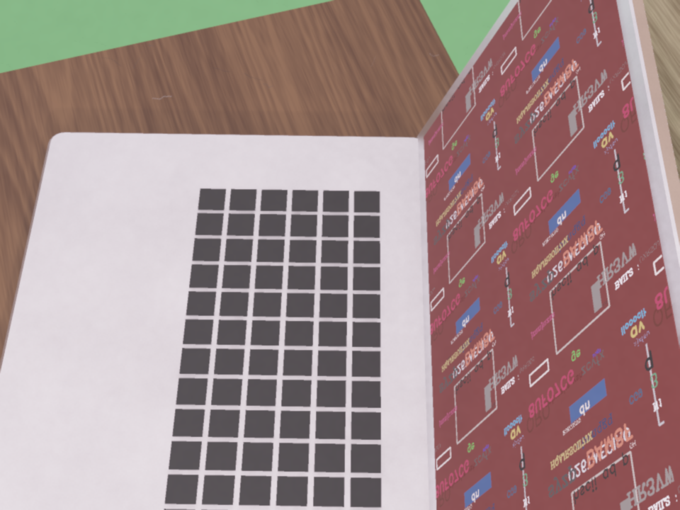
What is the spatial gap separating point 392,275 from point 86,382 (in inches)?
7.24

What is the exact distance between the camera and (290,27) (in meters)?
0.797

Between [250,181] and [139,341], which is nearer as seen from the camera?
[139,341]

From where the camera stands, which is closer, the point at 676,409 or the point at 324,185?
the point at 676,409

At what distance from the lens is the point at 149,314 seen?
0.644m

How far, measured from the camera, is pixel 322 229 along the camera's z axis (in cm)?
67.8

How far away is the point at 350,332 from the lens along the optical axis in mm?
637

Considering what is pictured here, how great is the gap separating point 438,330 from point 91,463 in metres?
0.198

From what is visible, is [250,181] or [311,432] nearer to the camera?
[311,432]

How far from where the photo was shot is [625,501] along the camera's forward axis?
415 millimetres

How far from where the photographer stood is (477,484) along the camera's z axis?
1.743 feet

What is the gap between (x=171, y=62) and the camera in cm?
77.7

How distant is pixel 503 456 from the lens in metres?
0.513

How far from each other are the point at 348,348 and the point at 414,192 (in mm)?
119

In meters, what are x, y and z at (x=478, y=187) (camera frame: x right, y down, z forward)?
(0.075, -0.037, 0.610)

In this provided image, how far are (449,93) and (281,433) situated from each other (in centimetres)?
23.3

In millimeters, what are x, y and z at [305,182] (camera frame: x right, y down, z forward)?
(-21, -45, 700)
